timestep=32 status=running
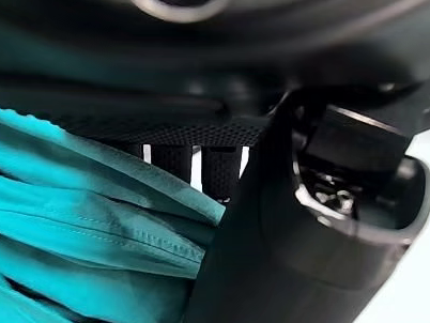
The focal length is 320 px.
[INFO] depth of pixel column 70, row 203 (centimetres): 9.6
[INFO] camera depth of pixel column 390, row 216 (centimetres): 6.6
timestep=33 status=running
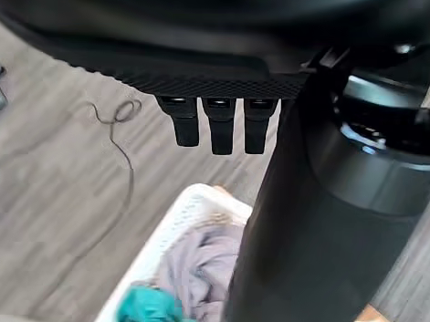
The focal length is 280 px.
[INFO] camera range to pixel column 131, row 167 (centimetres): 133.6
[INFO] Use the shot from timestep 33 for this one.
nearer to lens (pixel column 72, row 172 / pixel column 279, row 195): pixel column 279, row 195
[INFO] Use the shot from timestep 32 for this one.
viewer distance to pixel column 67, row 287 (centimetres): 9.7
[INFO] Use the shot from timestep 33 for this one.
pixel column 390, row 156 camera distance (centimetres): 5.9
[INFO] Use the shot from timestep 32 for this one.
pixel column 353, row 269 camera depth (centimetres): 6.2
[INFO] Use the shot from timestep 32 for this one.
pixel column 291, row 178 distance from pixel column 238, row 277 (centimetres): 2.7
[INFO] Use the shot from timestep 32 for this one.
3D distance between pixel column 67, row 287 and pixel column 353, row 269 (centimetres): 8.4
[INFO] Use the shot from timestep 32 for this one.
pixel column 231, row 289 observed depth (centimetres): 7.5
